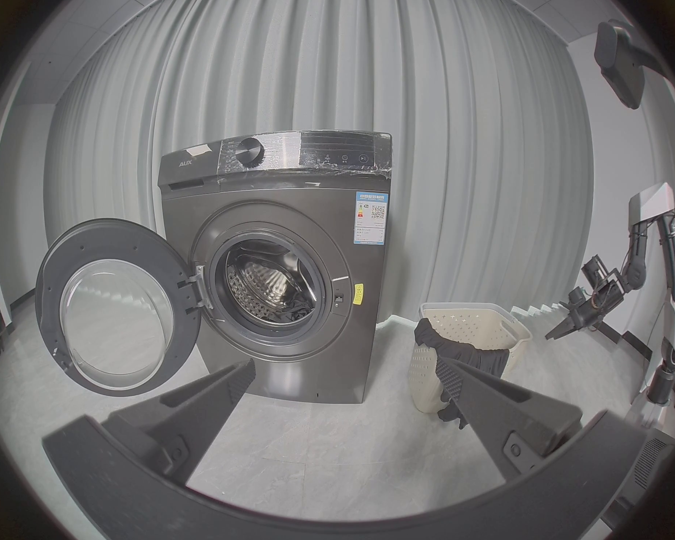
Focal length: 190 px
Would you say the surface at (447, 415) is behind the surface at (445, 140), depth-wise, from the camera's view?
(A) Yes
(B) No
B

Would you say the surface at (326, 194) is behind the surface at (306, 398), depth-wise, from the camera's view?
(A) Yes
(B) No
B

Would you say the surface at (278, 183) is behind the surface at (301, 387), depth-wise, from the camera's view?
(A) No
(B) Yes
A

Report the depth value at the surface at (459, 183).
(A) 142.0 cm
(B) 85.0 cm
B

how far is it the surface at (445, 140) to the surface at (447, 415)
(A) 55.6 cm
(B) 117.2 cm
B

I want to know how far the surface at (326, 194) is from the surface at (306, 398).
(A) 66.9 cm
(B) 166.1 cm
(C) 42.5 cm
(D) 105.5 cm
A

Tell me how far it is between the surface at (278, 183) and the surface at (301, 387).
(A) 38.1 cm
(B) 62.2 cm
B

